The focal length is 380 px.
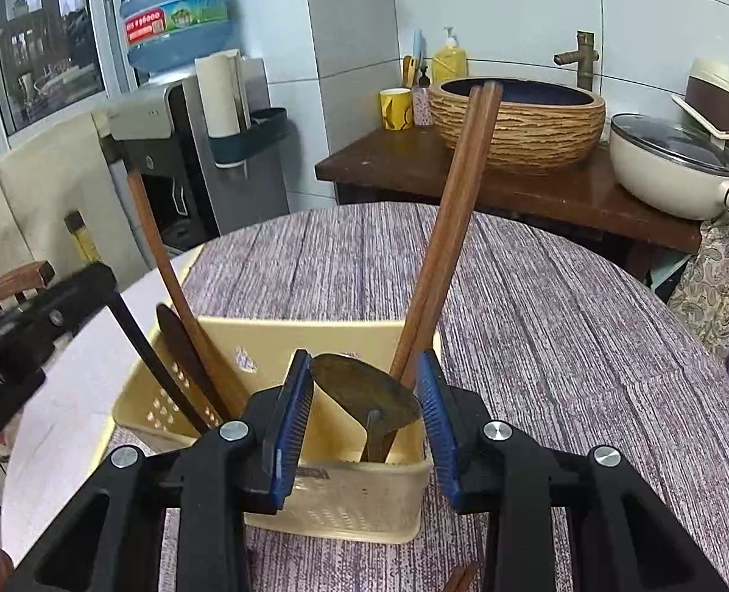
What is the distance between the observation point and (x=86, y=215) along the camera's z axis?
0.743 metres

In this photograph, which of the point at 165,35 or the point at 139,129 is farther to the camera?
the point at 139,129

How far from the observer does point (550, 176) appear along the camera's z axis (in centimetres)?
60.5

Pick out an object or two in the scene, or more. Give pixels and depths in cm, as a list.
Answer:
- holder (339, 499): 14.9 cm
- wooden spatula (162, 262): 16.2 cm
- white pan (669, 164): 39.8 cm
- purple-grey cloth (547, 334): 33.8 cm

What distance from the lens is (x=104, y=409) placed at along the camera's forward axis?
307mm

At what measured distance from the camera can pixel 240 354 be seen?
189 mm

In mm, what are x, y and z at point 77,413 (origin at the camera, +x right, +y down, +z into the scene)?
(-304, 134, 299)

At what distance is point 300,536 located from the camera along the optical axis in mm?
221

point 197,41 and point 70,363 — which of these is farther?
point 197,41

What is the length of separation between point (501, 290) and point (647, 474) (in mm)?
251

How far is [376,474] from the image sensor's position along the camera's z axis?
0.118m

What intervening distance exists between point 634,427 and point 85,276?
37.1cm

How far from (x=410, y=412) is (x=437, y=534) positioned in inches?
5.58

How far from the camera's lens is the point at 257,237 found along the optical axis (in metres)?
0.533

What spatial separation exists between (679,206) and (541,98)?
43.7 centimetres

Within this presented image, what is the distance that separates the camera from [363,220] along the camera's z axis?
53.9cm

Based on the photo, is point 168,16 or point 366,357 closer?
point 366,357

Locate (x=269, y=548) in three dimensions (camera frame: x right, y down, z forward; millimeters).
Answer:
(-66, 179, 214)
